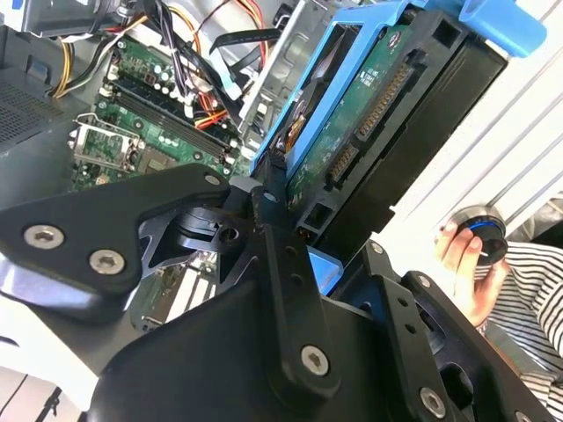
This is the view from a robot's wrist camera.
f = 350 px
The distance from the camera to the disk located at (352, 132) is 4.3 inches.
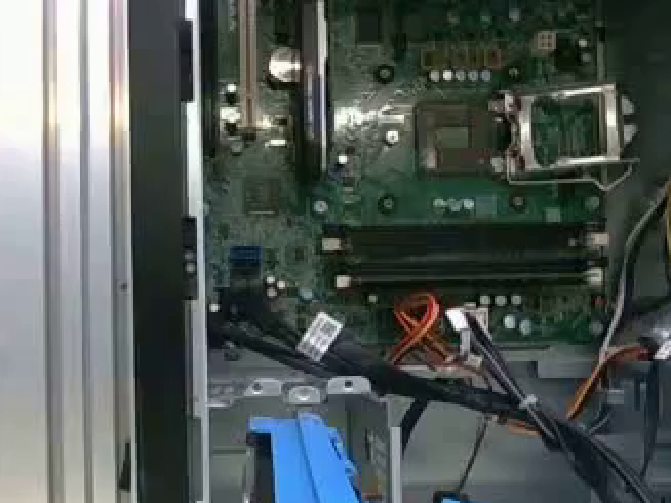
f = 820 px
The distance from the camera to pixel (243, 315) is 16.5 inches.
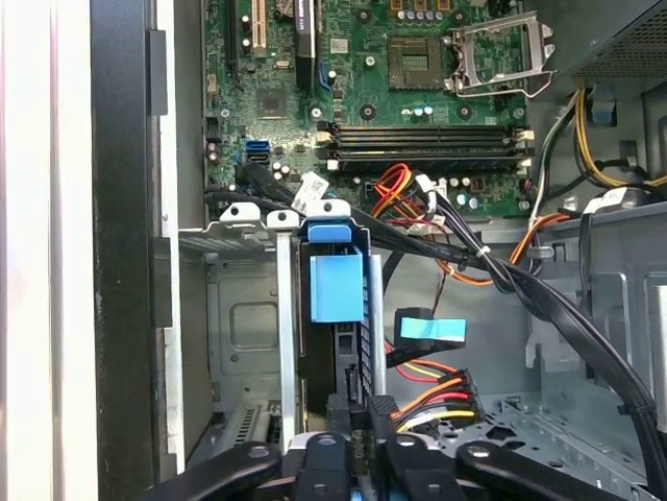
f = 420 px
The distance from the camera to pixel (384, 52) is 12.3 inches.
